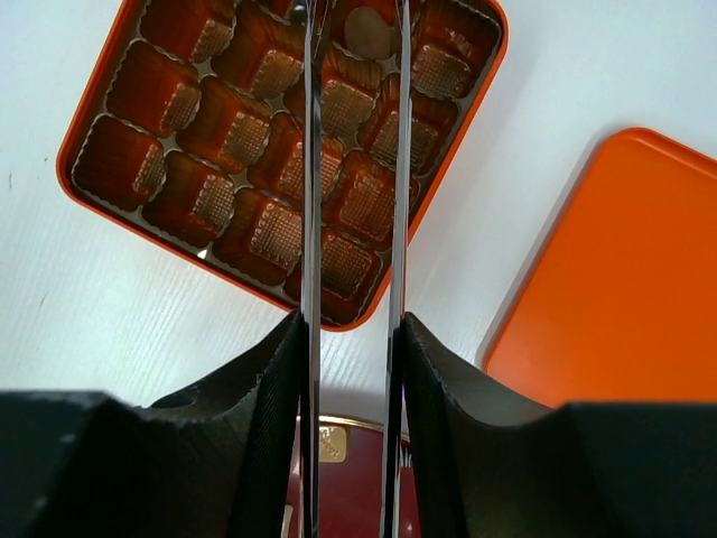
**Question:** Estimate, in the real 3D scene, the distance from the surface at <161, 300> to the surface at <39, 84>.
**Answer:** About 161 millimeters.

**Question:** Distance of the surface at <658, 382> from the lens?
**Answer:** About 270 millimeters.

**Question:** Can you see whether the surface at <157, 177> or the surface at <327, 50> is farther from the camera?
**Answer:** The surface at <157, 177>.

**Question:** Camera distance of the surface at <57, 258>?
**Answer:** About 288 millimeters.

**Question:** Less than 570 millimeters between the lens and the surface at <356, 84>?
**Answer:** Yes.

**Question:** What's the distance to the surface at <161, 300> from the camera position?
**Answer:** About 286 millimeters.

